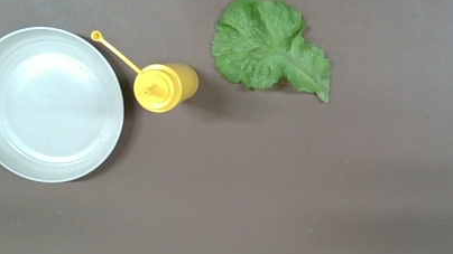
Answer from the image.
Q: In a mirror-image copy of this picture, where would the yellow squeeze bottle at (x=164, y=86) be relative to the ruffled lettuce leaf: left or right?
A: Right.
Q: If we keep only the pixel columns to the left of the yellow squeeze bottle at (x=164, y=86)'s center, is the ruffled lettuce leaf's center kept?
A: No.
